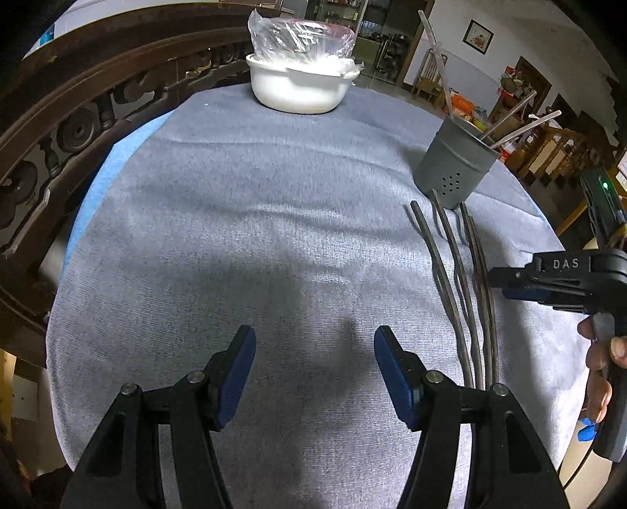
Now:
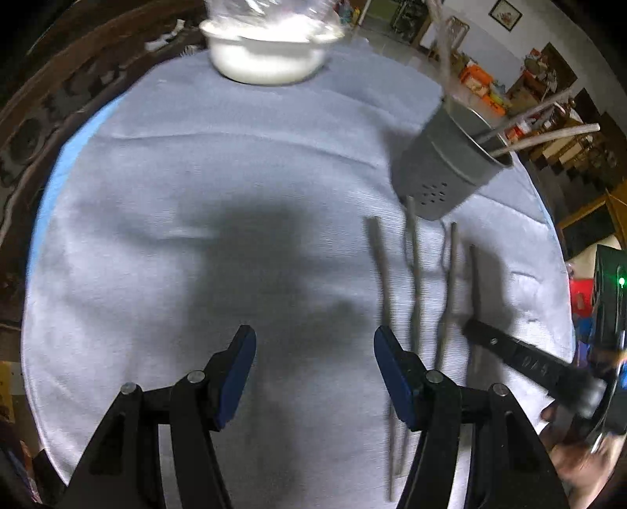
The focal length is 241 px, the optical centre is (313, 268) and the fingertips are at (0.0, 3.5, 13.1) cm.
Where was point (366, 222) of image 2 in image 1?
[407, 206]
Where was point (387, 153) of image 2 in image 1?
[407, 164]
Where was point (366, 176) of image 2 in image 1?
[397, 178]
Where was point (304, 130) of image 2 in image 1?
[342, 146]
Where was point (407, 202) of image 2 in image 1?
[431, 194]
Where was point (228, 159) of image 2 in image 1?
[287, 163]
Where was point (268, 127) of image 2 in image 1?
[312, 142]
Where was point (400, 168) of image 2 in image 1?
[422, 170]
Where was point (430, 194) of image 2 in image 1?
[449, 184]
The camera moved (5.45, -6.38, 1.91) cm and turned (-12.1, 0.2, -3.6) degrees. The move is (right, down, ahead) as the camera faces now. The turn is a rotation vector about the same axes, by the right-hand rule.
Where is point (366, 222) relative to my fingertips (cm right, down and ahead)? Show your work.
Same point in image 1: (407, 206)
Lens distortion: small
Without the rotation = (407, 206) rotated by (12.1, -0.2, 3.6) degrees = (419, 155)
Parallax in y = 155 - 222 = -67 px
Pixels from centre = 155 - 268 = -113 px
Depth = (focal length · move down - pixels from centre · move ahead) / parallax = (241 · (-6.38) - (-113) · 1.91) / (-67) = (-1537.58 - (-215.83)) / (-67) = -1321.75 / (-67) = 19.7 cm
Right of the camera ≈ 4.5 cm
Down from the camera ≈ -3.9 cm
From the fingertips = (right, down, depth) - fingertips = (4.5, -3.9, 19.7) - (0.0, 3.5, 13.1) = (4.5, -7.4, 6.6) cm
Is that point where the fingertips would close? no
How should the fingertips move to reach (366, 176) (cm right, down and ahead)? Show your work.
Same point in image 1: (397, 178)
Lens distortion: too large to triangulate
Depth ≈ 20.8 cm
Right of the camera ≈ 5.0 cm
Down from the camera ≈ -8.5 cm
From the fingertips = (right, down, depth) - fingertips = (5.0, -8.5, 20.8) - (0.0, 3.5, 13.1) = (5.0, -12.0, 7.7) cm
Is that point where the fingertips would close? no
